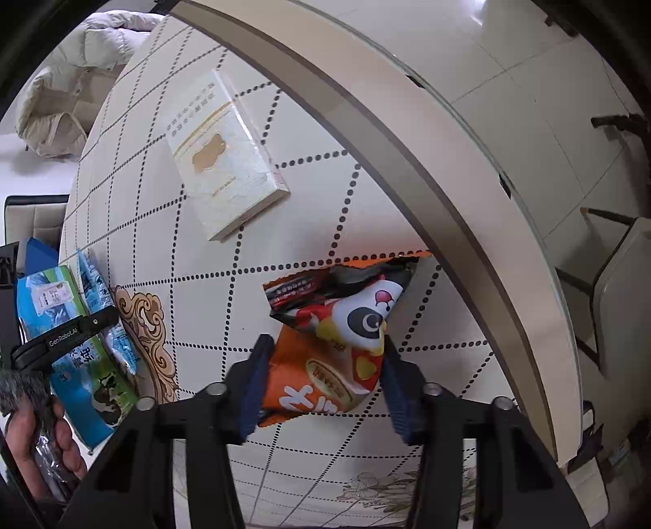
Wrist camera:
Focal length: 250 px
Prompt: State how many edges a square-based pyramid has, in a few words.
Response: Eight edges

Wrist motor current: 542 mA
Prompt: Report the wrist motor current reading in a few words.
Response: 542 mA

Prompt: What distance separates the flat white box at (225, 158) from the camera? Use a full sentence.
Response: From the look of it, the flat white box at (225, 158) is 122 millimeters from the camera.

Prompt: Please compute the straight-line distance between the flat white box at (225, 158) and the orange snack bag at (325, 358). Use a full sentence.
Response: A straight line from the flat white box at (225, 158) to the orange snack bag at (325, 358) would be 117 millimeters long.

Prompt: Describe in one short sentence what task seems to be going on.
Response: A gripper is picking up a snack bag from a table.

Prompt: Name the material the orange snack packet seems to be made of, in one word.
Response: Plastic

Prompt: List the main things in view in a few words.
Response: Snack bags, white box, gripper, hand, chairs, table

